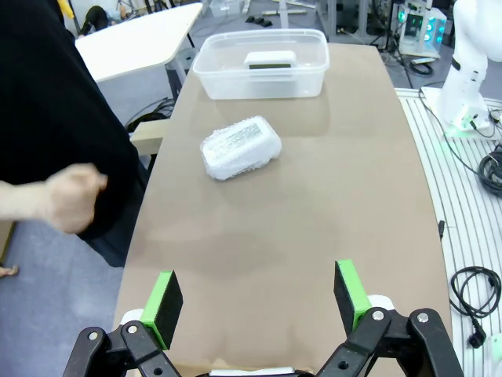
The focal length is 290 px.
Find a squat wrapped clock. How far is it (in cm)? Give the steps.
Pixel: (239, 147)
Endpoints: (203, 161), (277, 134)
Apparent span = √((277 - 203)² + (161 - 134)²) = 79 px
Physical span ≈ 15.2 cm
Depth = focal length × physical span / apparent span = 290 × 15.2 / 79 = 55.8 cm
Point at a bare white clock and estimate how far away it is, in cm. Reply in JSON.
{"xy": [270, 59], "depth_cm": 67.6}
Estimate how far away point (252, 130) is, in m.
0.55
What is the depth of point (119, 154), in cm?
63.7
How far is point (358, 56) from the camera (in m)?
0.76
